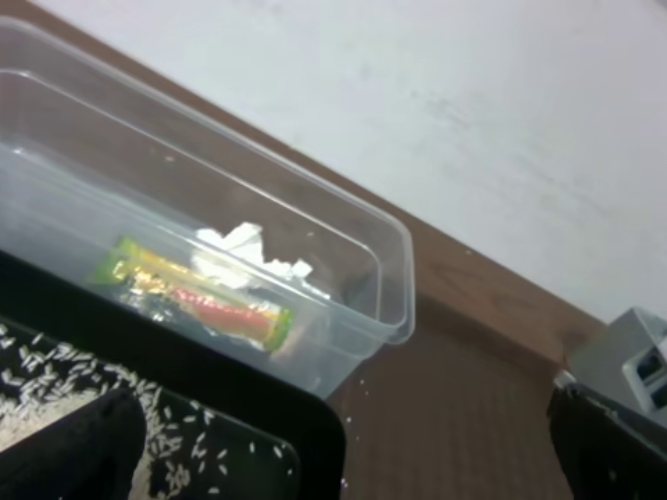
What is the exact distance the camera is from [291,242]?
376 mm

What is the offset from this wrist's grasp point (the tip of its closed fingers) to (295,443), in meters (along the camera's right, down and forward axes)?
(-0.025, 0.088, 0.187)

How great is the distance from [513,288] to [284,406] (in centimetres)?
44.6

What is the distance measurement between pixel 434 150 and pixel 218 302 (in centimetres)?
40.9

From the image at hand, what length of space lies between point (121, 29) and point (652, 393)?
28.37 inches

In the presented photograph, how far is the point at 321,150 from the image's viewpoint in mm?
606

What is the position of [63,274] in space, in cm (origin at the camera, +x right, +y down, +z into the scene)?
(-15.6, 1.4, 26.2)

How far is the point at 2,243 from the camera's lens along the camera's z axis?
24.9 centimetres

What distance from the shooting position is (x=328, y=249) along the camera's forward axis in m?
0.372

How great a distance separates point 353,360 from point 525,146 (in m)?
0.419

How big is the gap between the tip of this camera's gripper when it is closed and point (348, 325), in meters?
0.151

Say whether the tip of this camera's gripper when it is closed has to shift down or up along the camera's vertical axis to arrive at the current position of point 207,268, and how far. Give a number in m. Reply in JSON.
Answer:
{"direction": "up", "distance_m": 0.024}

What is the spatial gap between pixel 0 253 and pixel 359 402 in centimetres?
24.6

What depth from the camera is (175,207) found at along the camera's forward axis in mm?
381

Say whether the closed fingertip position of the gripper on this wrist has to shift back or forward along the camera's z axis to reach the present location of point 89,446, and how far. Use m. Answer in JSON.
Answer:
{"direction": "back", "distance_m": 0.018}

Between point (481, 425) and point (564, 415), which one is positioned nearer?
point (564, 415)

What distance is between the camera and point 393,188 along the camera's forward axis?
24.37 inches

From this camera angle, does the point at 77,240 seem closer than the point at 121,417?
No

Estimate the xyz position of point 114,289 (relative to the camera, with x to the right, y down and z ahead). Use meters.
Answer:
(-0.135, 0.024, 0.280)

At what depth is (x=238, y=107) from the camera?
59.1cm

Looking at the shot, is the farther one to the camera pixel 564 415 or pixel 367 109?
pixel 367 109

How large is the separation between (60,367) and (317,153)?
42.5 centimetres

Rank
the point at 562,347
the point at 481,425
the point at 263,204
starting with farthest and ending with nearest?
the point at 562,347 > the point at 481,425 > the point at 263,204

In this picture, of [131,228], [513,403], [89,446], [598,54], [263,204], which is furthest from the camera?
[598,54]

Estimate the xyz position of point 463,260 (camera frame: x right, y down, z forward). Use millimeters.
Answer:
(176, 14, 607)

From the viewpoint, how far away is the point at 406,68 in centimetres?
53.6

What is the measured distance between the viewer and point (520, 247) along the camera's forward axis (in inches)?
25.21
